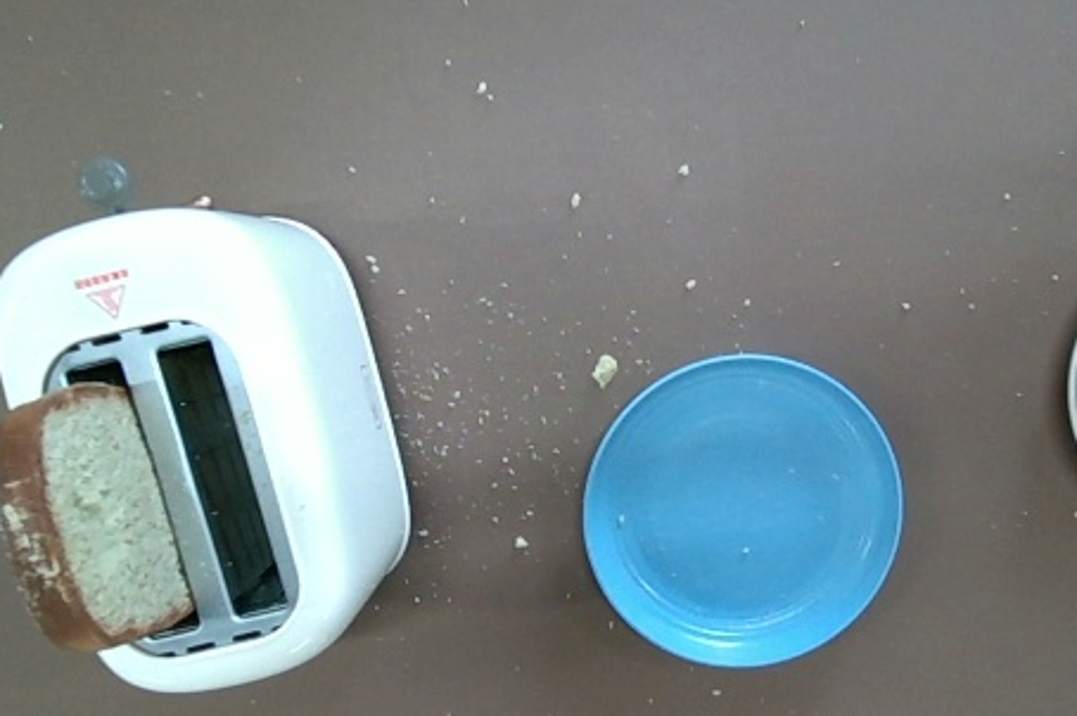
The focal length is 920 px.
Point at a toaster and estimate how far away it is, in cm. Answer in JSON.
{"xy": [226, 318], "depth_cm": 40.1}
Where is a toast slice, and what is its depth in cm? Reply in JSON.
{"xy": [84, 522], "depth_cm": 35.0}
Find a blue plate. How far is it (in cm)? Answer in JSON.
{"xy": [741, 508], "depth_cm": 58.3}
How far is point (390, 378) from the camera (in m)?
0.568
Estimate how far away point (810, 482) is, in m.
0.581
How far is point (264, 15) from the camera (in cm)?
53.7
